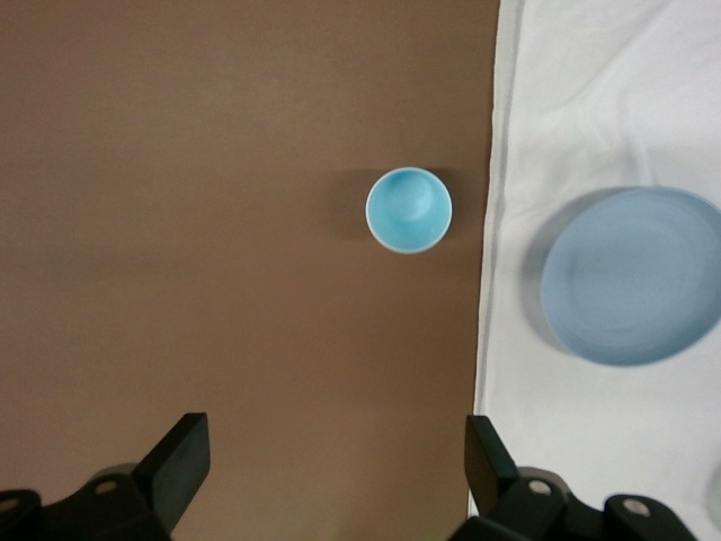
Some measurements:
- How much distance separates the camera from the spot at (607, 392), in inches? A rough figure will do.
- Close to 20 in.
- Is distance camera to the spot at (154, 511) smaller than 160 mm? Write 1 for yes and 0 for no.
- 1
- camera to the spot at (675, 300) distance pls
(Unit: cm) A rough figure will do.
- I'd estimate 47 cm.
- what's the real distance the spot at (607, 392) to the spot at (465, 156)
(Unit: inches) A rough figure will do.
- Close to 13 in.
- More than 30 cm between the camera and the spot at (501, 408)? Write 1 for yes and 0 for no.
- 1
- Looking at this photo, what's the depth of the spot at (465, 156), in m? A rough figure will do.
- 0.45 m.
